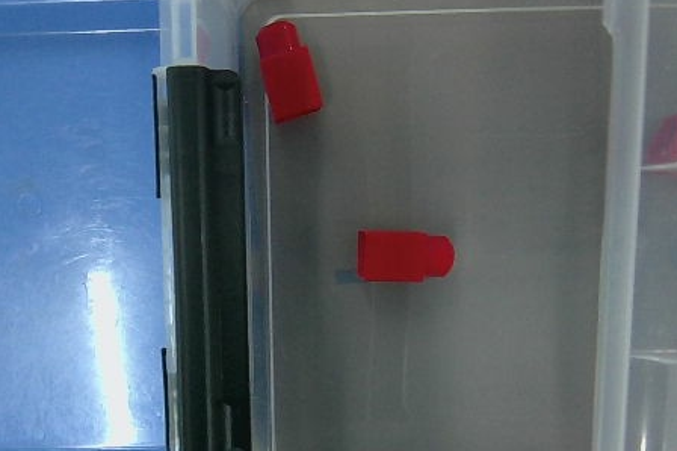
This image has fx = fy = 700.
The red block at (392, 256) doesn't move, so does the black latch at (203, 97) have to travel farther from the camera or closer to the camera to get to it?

farther

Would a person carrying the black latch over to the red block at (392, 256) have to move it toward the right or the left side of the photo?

right

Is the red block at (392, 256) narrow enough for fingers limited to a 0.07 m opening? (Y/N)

Y

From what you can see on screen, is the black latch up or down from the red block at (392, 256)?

up

